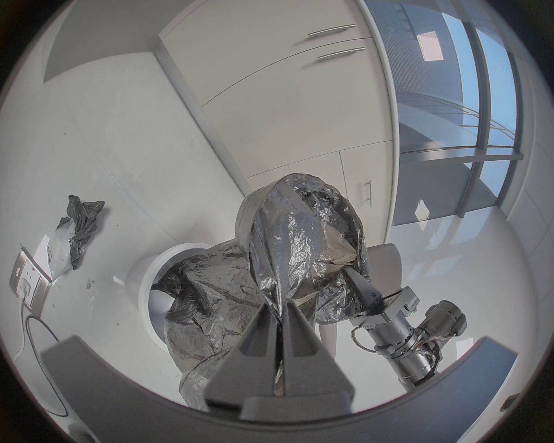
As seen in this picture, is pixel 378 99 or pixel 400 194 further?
pixel 400 194

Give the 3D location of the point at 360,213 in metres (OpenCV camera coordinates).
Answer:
(0.445, -0.046, 0.730)

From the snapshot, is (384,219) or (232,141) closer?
(232,141)

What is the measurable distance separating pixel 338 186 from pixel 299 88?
43.4cm

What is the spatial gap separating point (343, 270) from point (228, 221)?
62.0cm

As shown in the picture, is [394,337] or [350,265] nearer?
[394,337]

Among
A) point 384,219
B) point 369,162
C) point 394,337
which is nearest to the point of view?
point 394,337

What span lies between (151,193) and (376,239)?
1168 mm

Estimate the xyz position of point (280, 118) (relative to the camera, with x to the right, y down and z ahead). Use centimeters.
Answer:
(1.4, -38.0, 48.0)

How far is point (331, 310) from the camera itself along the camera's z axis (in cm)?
18.5

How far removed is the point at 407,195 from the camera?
1112mm

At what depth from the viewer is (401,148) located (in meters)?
0.886

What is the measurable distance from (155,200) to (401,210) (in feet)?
6.186

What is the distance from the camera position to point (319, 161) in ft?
1.888

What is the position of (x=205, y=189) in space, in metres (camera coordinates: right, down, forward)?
(-0.308, -0.141, 0.607)

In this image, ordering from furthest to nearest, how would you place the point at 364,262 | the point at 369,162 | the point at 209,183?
the point at 209,183 > the point at 369,162 > the point at 364,262

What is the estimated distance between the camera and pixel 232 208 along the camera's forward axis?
29.87 inches

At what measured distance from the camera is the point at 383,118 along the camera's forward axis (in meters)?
0.392

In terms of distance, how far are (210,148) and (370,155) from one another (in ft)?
2.353

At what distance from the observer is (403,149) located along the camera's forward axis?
0.892 m

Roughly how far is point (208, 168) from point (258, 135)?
276mm

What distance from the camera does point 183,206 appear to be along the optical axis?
0.501 metres

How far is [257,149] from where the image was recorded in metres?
0.588
